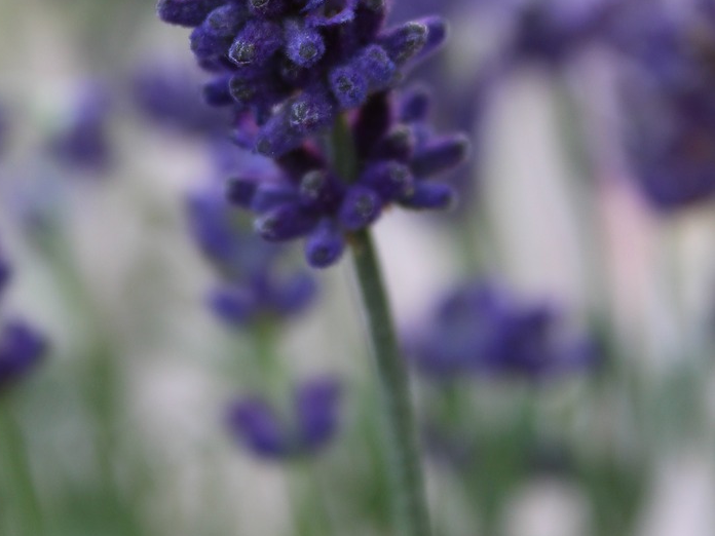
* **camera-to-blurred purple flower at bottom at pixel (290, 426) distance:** 0.25 meters
